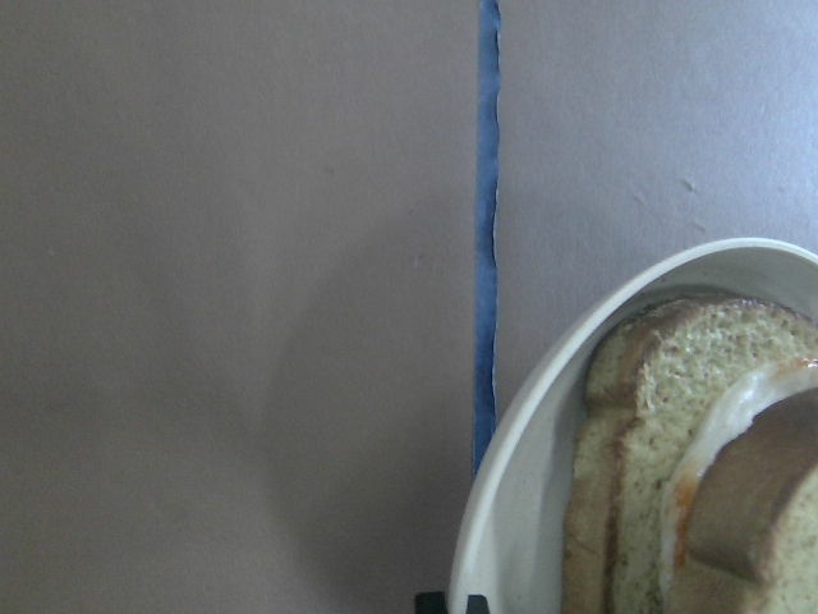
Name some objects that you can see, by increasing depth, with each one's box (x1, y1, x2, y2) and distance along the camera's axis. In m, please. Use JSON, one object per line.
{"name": "bread slice", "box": [666, 389, 818, 614], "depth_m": 0.138}
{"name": "bread slice", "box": [562, 295, 818, 614], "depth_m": 0.160}
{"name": "blue tape strip", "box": [473, 0, 501, 472], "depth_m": 0.228}

